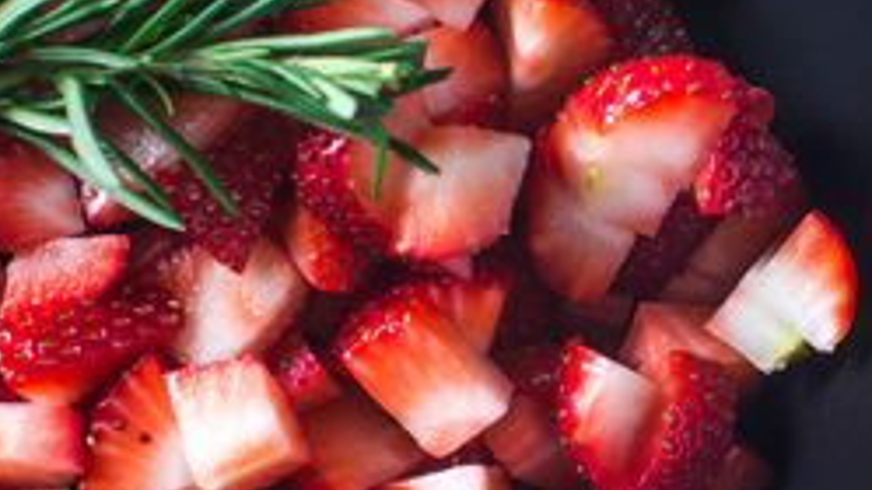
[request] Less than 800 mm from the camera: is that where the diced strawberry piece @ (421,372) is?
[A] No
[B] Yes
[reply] B
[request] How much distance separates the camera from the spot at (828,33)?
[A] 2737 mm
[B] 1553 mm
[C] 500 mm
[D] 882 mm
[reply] C
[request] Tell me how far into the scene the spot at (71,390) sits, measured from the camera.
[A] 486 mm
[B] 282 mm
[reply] A
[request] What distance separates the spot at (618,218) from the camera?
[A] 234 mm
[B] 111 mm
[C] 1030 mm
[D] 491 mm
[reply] D
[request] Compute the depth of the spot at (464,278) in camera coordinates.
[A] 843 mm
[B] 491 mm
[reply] B
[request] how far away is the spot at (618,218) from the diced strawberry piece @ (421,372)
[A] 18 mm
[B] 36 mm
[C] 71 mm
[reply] B
